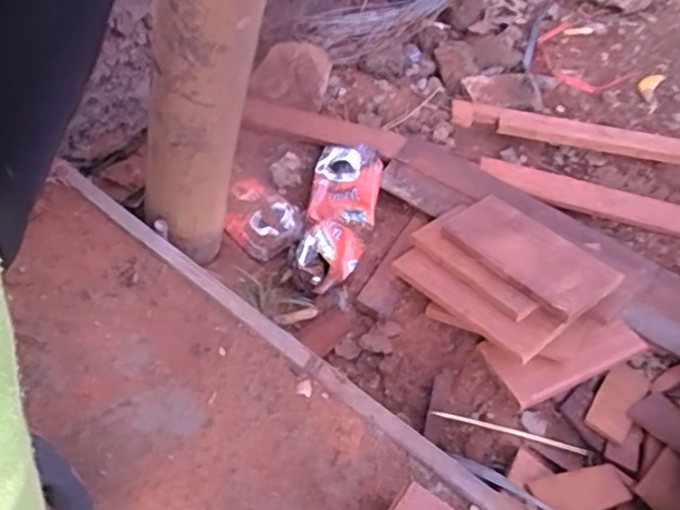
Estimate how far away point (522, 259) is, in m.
0.537
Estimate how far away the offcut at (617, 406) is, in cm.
53.6
